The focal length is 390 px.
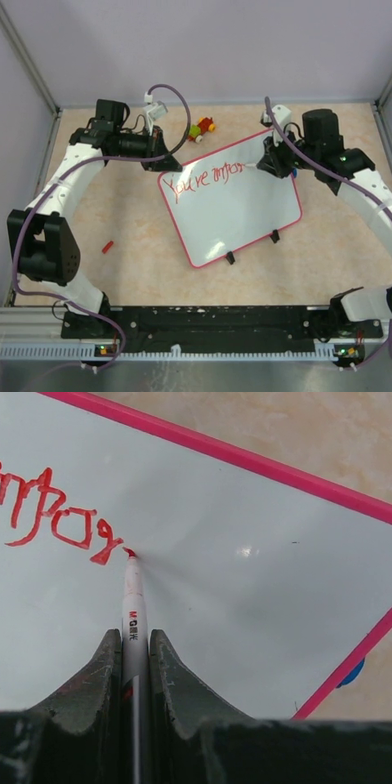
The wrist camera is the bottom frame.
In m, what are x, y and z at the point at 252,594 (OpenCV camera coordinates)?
(0.026, 0.003, 0.188)

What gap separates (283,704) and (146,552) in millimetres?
119

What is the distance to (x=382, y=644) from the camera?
1.251 ft

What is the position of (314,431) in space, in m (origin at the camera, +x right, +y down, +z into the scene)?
(0.119, -0.159, 0.404)

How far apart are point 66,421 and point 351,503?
121mm

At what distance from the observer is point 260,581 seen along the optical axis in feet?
0.600

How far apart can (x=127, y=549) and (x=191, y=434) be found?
2.51 inches

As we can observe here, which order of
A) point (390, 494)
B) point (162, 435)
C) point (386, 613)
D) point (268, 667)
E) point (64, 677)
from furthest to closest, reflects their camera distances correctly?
point (390, 494) > point (64, 677) > point (268, 667) > point (386, 613) > point (162, 435)

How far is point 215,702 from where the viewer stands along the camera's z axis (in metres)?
0.082

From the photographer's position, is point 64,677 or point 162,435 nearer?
point 162,435

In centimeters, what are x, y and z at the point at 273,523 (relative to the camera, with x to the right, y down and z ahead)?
(3.2, -2.7, 16.6)

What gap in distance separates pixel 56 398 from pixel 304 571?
0.423 feet

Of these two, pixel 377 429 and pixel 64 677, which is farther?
pixel 377 429

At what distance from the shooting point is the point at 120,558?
19.2 cm

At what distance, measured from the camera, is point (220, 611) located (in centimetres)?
19.8

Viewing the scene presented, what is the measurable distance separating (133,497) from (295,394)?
31.4 cm

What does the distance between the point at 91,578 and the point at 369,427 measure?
0.349m

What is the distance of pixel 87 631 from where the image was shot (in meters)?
0.228

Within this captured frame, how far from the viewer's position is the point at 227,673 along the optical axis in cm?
22.1

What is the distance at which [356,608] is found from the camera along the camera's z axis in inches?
7.13

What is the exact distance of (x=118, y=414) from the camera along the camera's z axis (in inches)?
5.99

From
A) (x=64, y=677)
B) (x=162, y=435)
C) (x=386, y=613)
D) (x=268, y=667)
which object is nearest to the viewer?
(x=162, y=435)

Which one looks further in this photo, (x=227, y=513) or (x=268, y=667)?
(x=268, y=667)
